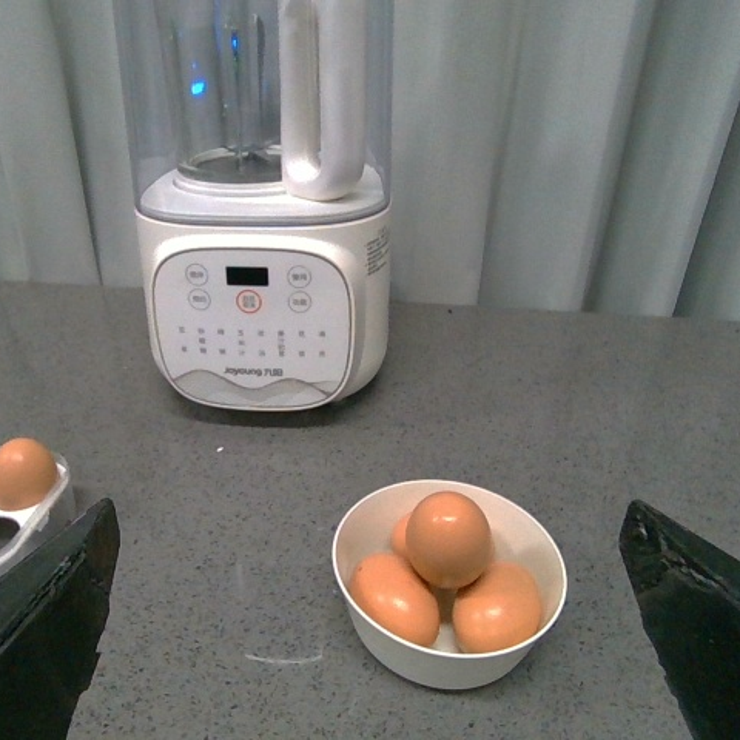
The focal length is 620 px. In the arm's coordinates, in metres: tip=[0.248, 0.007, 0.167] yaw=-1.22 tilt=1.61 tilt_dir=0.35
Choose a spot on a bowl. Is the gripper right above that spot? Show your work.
Bowl: pixel (440, 665)
Going straight down, the gripper lands: below the image
Gap right in the image: about 0.049 m
Gap up in the image: about 0.114 m
Image right, in the arm's axes = (cos(yaw), sin(yaw)) = (cos(-1.22), sin(-1.22)) = (0.344, -0.939)
Image up, in the arm's axes = (-sin(yaw), cos(yaw)) = (0.939, 0.344)
Move = gap right * image right + gap up * image up = 0.049 * (0.344, -0.939) + 0.114 * (0.939, 0.344) = (0.124, -0.007) m
Target = tip + move = (0.248, 0.007) + (0.124, -0.007) = (0.372, 0.000) m
Length of the move = sqrt(0.124^2 + (-0.007)^2) = 0.124 m
Lined up (within 0.02 m)? 0.124 >= 0.02, so no
